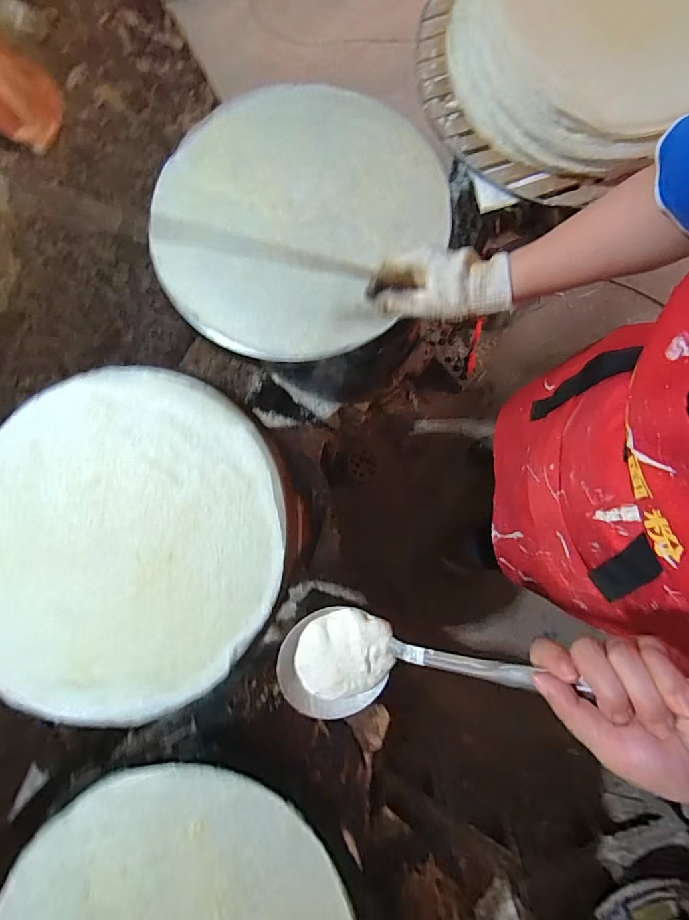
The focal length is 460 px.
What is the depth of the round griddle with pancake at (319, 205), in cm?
59.1
